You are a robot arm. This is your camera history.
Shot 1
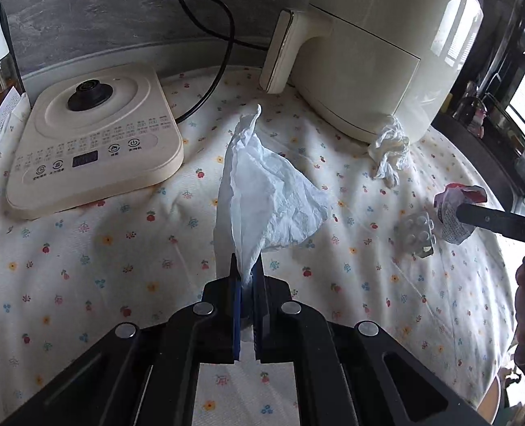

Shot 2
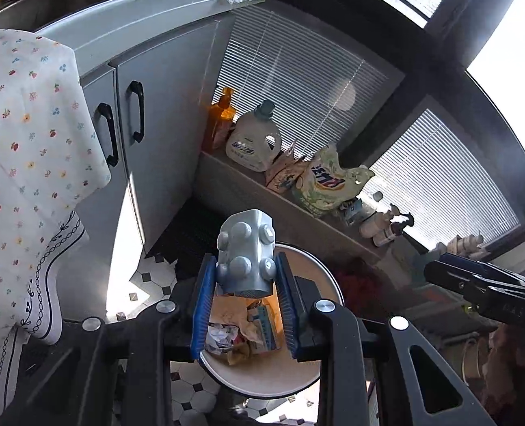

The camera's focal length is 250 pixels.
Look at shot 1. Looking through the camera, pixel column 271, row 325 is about 0.073 meters away.
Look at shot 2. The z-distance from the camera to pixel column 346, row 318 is 0.071 meters.
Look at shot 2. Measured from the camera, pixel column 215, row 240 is 1.088 meters away.
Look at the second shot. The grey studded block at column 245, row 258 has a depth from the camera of 0.109 meters.
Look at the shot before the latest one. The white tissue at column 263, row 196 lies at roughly 0.118 meters from the camera.
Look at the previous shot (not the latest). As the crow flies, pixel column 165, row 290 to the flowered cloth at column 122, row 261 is 0.038 meters.
